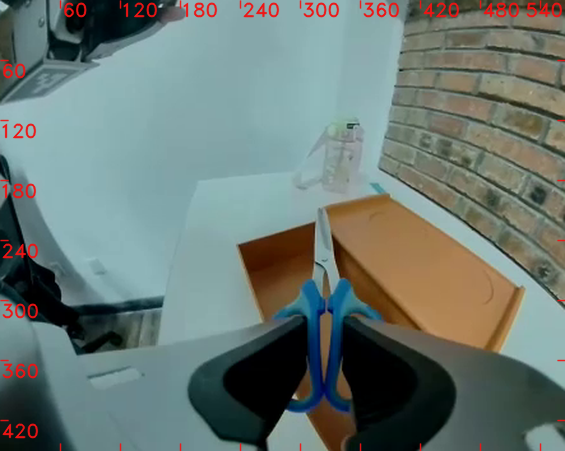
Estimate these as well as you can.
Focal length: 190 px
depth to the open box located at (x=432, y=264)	17 centimetres
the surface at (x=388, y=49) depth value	41 centimetres
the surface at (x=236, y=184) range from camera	52 centimetres
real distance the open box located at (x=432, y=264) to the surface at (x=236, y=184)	48 centimetres
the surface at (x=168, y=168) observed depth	57 centimetres
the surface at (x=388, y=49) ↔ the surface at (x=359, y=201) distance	58 centimetres
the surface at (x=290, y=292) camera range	23 centimetres
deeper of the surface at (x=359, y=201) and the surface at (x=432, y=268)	the surface at (x=359, y=201)
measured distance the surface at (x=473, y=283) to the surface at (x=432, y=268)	5 centimetres
